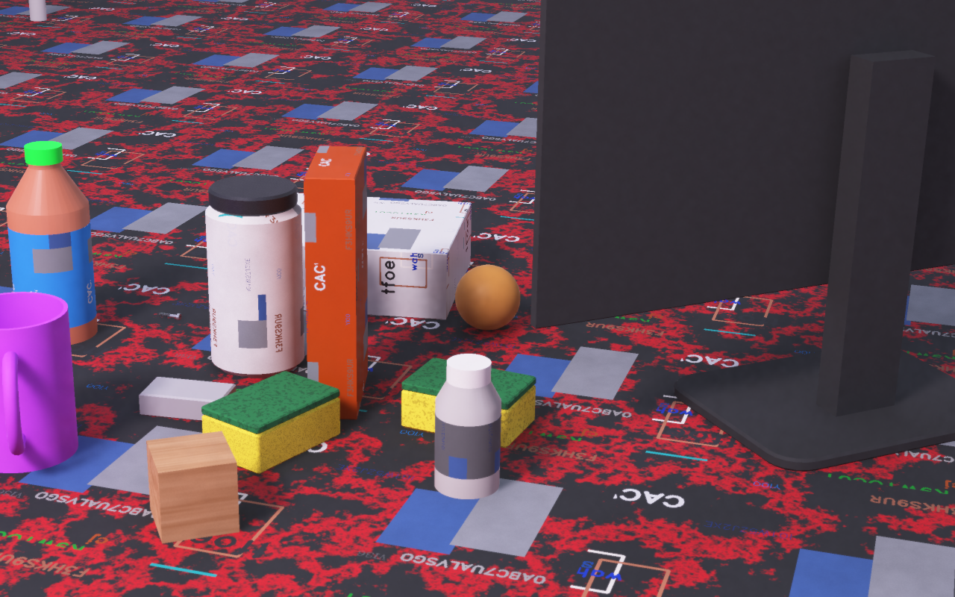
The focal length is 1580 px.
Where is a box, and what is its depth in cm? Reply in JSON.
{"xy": [337, 272], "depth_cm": 115.2}
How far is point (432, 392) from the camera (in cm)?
115.9
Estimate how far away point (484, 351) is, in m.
1.326
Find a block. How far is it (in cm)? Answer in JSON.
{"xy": [180, 397], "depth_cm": 118.1}
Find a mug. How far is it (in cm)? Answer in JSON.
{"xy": [35, 383], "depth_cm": 108.2}
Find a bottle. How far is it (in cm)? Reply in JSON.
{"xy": [53, 237], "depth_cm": 128.8}
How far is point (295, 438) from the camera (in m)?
1.123
